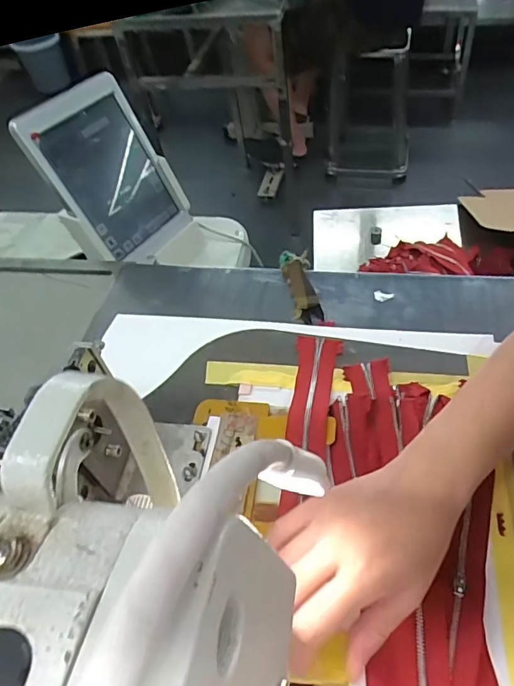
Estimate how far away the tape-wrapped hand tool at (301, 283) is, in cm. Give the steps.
Opposite edges: (290, 252), (311, 325)
Actual size parallel to the image plane ~ 7.8 cm
Size in the image = sqrt((311 - 290)**2 + (325 - 252)**2) = 76 px
Focal length ~ 490 px
Distance from the camera = focal length * actual size / size in the image = 490 * 7.8 / 76 = 50.3 cm
